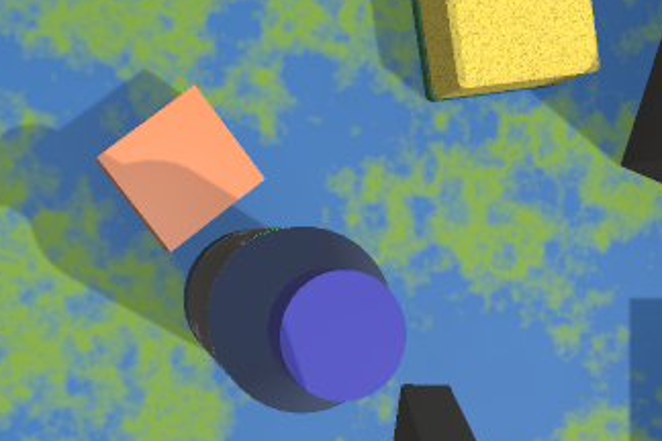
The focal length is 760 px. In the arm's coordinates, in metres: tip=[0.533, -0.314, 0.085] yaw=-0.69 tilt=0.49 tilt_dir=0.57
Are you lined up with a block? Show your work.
Block: pixel (180, 168)
Spot straight below the gripper: (144, 335)
Gap right in the image ≈ 0.009 m
Gap up in the image ≈ 0.058 m
Image right, in the arm's axes = (cos(yaw), sin(yaw)) = (cos(-0.69), sin(-0.69)) = (0.771, -0.637)
Image up, in the arm's axes = (-sin(yaw), cos(yaw)) = (0.637, 0.771)
Move = gap right × image right + gap up × image up = 0.009 × (0.771, -0.637) + 0.058 × (0.637, 0.771) = (0.044, 0.039) m
Target = tip + move = (0.533, -0.314) + (0.044, 0.039) = (0.577, -0.275) m
Distance to move = √(0.044² + 0.039²) = 0.059 m
Lined up (within 0.02 m)? 0.059 ≥ 0.02, so no
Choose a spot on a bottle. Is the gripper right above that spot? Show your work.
Bottle: pixel (295, 317)
Spot straight below the gripper: (144, 335)
Gap right in the image ≈ 0.027 m
Gap up in the image ≈ 0.018 m
Image right, in the arm's axes = (cos(yaw), sin(yaw)) = (cos(-0.69), sin(-0.69)) = (0.771, -0.637)
Image up, in the arm's axes = (-sin(yaw), cos(yaw)) = (0.637, 0.771)
Move = gap right × image right + gap up × image up = 0.027 × (0.771, -0.637) + 0.018 × (0.637, 0.771) = (0.032, -0.003) m
Target = tip + move = (0.533, -0.314) + (0.032, -0.003) = (0.565, -0.317) m
Distance to move = √(0.032² + (-0.003)²) = 0.032 m
Lined up (within 0.02 m)? 0.032 ≥ 0.02, so no
